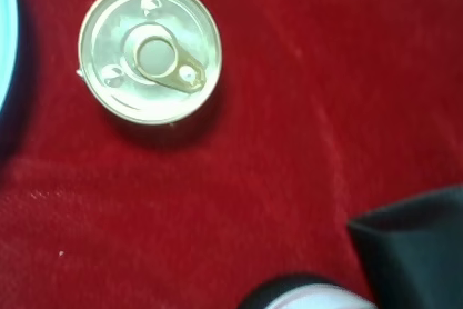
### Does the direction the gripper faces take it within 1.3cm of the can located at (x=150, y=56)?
No.

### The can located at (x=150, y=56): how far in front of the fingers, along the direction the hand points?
20.0cm.

